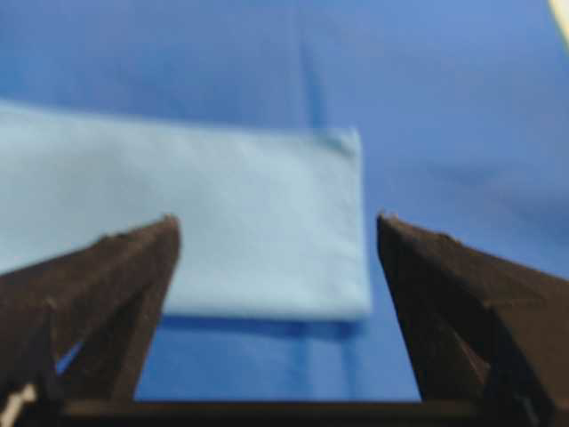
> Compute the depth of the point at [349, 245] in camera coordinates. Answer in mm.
385 mm
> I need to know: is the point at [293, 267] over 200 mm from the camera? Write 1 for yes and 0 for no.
1
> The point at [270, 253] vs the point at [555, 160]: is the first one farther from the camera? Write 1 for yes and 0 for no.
0
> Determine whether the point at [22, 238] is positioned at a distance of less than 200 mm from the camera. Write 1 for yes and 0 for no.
0
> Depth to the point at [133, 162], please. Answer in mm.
392 mm
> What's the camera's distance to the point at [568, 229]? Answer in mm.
414 mm
